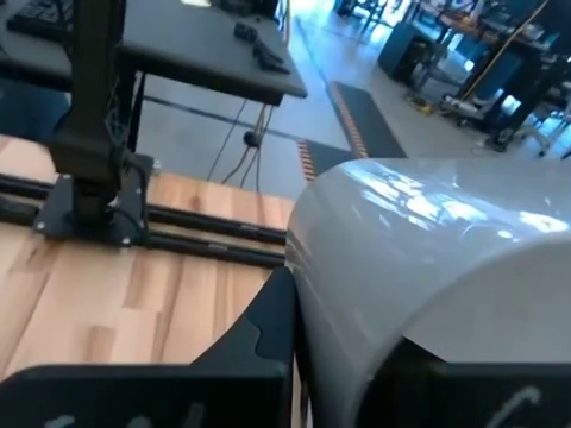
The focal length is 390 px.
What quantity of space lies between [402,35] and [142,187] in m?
5.050

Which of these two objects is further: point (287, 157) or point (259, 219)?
point (287, 157)

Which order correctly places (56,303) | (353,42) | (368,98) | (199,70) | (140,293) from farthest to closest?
(353,42), (368,98), (199,70), (140,293), (56,303)

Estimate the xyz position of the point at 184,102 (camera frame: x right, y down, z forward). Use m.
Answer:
(-0.712, -0.784, 2.675)

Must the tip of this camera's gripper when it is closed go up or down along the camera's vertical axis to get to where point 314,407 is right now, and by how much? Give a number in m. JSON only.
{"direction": "down", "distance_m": 0.023}

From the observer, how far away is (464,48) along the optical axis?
4692mm

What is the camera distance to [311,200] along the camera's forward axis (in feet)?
0.359

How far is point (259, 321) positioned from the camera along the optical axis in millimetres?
71

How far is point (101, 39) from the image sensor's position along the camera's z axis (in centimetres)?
36.3

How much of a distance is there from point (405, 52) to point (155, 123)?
362.0 centimetres

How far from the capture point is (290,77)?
866mm

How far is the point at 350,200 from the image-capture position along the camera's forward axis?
9.7 centimetres

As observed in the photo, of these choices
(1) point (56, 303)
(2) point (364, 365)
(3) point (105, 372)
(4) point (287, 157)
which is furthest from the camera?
(4) point (287, 157)

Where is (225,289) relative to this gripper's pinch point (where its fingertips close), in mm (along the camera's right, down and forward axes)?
(-90, 88, 433)

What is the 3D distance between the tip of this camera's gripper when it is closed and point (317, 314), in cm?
2.9

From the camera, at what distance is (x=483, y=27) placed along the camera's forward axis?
4211mm

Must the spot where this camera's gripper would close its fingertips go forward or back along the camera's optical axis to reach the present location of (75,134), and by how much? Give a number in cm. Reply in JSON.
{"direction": "forward", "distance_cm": 30.7}

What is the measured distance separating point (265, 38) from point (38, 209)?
721 mm

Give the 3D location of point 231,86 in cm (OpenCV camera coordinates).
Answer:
(-11.4, -26.7, 79.8)

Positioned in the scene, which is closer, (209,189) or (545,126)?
(209,189)

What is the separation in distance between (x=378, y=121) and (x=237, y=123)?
1805 mm

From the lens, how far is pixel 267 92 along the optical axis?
818 millimetres

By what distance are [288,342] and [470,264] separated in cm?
3.2

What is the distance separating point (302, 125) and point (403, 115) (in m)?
1.625

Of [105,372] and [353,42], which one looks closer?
[105,372]

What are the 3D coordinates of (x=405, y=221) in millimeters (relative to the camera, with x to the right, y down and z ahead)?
(25, 2, 81)

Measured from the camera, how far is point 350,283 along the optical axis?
0.253ft
